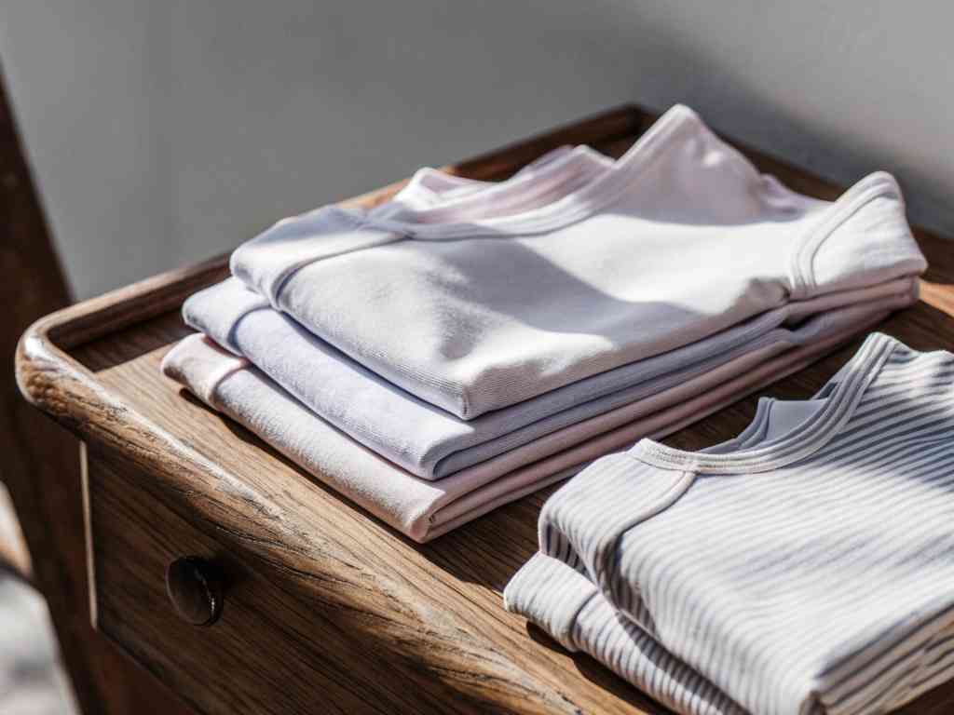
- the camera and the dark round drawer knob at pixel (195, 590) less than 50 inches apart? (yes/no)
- Yes.
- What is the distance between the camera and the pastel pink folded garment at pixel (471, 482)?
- Around 26.6 inches.
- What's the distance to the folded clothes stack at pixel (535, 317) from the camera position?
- Around 28.6 inches.
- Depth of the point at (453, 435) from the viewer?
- Around 26.3 inches.
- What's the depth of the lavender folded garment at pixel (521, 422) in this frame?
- Around 26.9 inches.
